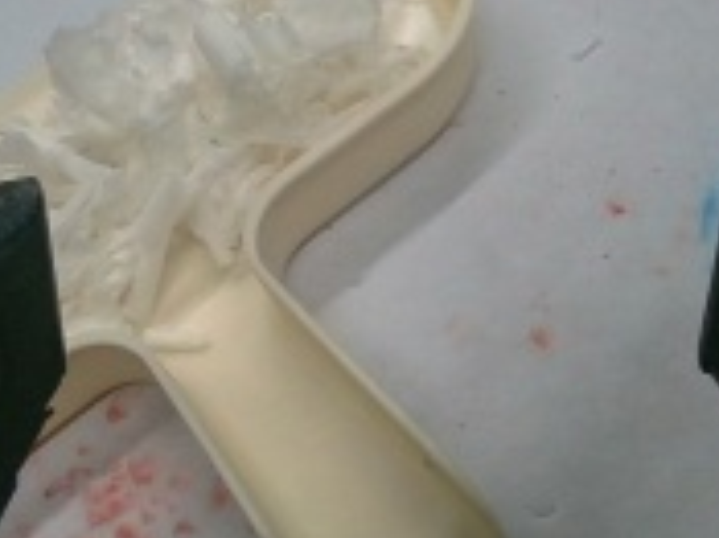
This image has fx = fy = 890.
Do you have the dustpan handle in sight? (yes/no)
yes
